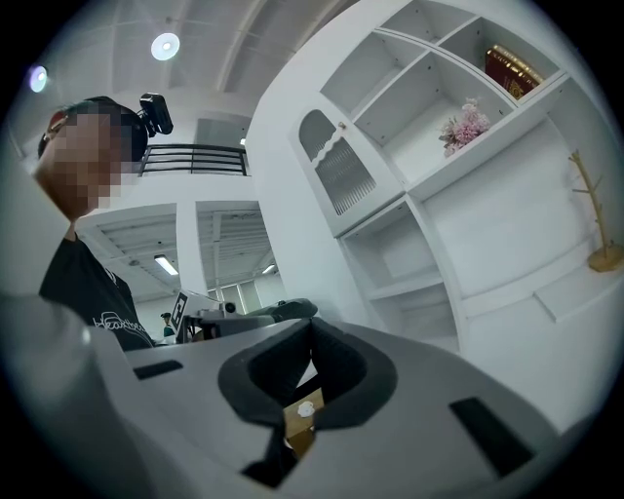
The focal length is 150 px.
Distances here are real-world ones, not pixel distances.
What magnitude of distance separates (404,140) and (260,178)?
1.618 meters

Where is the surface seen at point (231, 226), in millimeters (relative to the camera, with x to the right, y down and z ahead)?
(-1449, -383, 2477)

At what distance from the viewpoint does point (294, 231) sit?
3.972 ft

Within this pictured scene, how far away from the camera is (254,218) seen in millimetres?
2575

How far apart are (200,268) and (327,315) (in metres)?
1.160

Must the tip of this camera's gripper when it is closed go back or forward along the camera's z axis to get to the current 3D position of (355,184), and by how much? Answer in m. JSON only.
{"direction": "forward", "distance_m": 0.342}

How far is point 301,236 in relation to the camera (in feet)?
3.749

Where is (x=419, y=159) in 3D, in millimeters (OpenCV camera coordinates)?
(431, -351, 456)

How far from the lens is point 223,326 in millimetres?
136

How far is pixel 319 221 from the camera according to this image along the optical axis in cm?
96.8

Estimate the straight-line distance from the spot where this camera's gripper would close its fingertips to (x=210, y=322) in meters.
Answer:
0.121

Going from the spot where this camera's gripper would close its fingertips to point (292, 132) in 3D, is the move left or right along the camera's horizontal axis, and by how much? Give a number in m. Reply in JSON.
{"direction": "left", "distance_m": 0.089}

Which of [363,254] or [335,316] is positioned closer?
[363,254]

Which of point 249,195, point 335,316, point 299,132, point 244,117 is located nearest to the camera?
point 299,132

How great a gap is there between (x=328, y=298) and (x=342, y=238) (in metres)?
0.596

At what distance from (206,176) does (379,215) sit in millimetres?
2053

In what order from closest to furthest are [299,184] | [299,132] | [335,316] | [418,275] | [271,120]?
[418,275] < [299,132] < [335,316] < [299,184] < [271,120]

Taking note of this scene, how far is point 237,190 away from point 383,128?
5.857ft

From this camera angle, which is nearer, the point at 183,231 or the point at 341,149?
the point at 341,149

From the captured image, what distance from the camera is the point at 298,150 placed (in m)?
0.640

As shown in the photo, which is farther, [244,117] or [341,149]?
[244,117]

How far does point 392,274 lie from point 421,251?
0.547 feet

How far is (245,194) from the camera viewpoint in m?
1.761

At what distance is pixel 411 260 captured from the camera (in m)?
0.549

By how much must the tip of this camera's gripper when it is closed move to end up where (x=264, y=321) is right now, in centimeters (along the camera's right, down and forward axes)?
(-4.1, 2.3, 3.2)

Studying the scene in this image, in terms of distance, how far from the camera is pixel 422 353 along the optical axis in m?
0.052

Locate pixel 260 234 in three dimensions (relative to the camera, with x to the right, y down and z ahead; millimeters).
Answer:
(-1151, -302, 3255)
